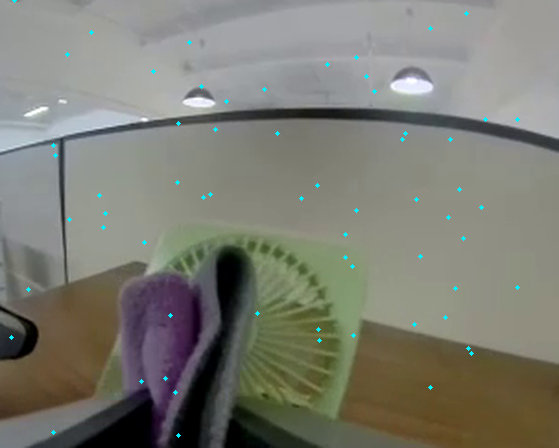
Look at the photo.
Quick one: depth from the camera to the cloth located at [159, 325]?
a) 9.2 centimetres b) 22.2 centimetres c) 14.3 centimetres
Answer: a
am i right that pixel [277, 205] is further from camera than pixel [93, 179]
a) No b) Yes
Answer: a
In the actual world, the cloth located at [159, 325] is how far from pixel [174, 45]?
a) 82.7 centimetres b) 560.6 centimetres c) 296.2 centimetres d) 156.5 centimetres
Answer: b
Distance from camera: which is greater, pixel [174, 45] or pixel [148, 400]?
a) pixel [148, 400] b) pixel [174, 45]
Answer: b
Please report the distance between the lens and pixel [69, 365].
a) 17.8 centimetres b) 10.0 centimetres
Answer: a
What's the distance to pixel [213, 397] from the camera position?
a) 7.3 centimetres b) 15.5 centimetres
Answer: a
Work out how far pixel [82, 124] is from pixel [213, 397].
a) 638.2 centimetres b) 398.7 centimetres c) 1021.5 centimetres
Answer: a
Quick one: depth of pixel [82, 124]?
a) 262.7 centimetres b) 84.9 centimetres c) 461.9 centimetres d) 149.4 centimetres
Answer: c
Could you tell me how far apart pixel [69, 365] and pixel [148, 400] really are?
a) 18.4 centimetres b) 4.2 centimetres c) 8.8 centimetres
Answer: a
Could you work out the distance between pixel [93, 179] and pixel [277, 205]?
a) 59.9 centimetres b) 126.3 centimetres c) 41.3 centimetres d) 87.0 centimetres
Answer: c
